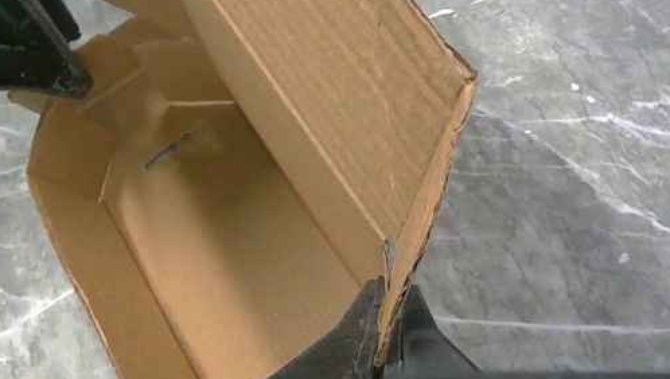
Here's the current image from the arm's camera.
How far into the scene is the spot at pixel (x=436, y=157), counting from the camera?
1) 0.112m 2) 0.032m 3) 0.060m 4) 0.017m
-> 1) 0.112m
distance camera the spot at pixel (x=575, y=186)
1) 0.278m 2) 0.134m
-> 1) 0.278m
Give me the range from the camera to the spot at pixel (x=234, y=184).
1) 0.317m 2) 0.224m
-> 1) 0.317m
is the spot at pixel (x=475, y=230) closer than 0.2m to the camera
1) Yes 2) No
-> 2) No
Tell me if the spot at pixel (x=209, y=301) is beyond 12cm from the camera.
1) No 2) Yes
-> 2) Yes
